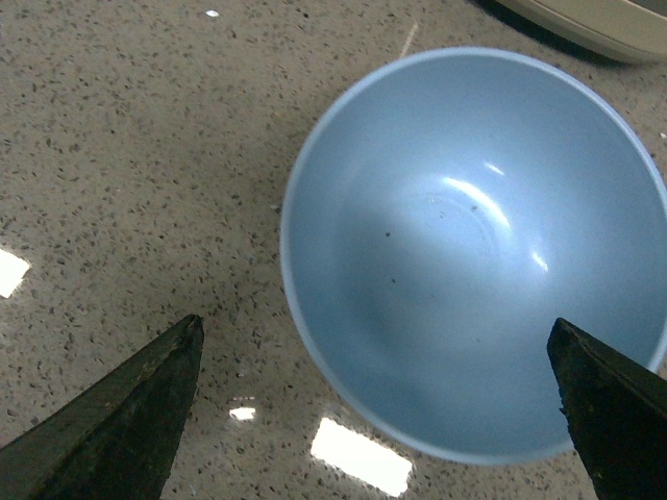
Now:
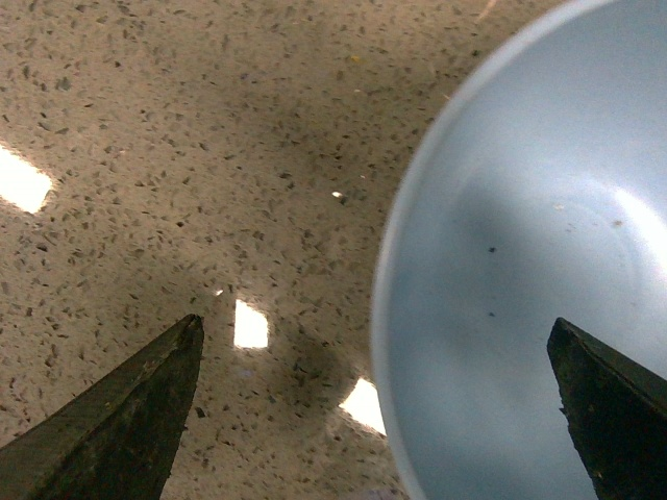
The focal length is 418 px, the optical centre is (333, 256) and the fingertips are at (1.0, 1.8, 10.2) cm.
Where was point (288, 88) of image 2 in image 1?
[232, 137]
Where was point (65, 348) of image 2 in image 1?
[79, 335]
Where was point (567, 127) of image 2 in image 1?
[420, 145]
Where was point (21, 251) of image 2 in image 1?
[45, 266]
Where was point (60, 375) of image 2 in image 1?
[76, 356]
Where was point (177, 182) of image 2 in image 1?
[158, 208]
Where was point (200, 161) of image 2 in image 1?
[174, 192]
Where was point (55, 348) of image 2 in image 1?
[72, 335]
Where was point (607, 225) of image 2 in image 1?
[467, 210]
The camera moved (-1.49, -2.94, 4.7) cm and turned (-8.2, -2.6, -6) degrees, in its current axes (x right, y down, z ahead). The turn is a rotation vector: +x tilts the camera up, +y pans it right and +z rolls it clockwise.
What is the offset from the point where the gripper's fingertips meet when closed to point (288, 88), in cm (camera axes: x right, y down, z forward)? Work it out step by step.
In image 1: (232, 137)
Lens distortion: small
Corrected for the turn = (232, 137) rotated by (8.2, 2.6, 6) degrees = (264, 61)
Disparity in y = 61 - 88 = -27 px
Pixels from centre = 61 - 256 = -195 px
Depth = (focal length * move down - pixels from centre * move ahead) / disparity = (418 * (-2.94) - (-195) * 4.7) / (-27) = (-1228.92 - (-916.5)) / (-27) = -312.42 / (-27) = 11.6 cm
Right of the camera = (x - centre x) * depth / focal length = (288 - 333) * 11.6 / 418 = -1.2 cm
Down from the camera = (y - centre y) * depth / focal length = (88 - 256) * 11.6 / 418 = -4.7 cm
Offset = (right, down, depth) - fingertips = (-1.2, -4.7, 11.6) - (1.0, 1.8, 10.2) = (-2.2, -6.5, 1.4) cm
Would closing now pinch that exact spot? no
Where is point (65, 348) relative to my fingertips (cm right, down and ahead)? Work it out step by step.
In image 1: (79, 335)
Lens distortion: small
Corrected for the turn = (79, 335) rotated by (8.2, 2.6, 6) degrees = (104, 248)
Disparity in y = 248 - 348 = -100 px
Pixels from centre = 248 - 256 = -8 px
Depth = (focal length * move down - pixels from centre * move ahead) / disparity = (418 * (-2.94) - (-8) * 4.7) / (-100) = (-1228.92 - (-37.6)) / (-100) = -1191.32 / (-100) = 11.9 cm
Right of the camera = (x - centre x) * depth / focal length = (65 - 333) * 11.9 / 418 = -7.6 cm
Down from the camera = (y - centre y) * depth / focal length = (348 - 256) * 11.9 / 418 = 2.6 cm
Offset = (right, down, depth) - fingertips = (-7.6, 2.6, 11.9) - (1.0, 1.8, 10.2) = (-8.6, 0.8, 1.7) cm
Would closing now pinch that exact spot? no
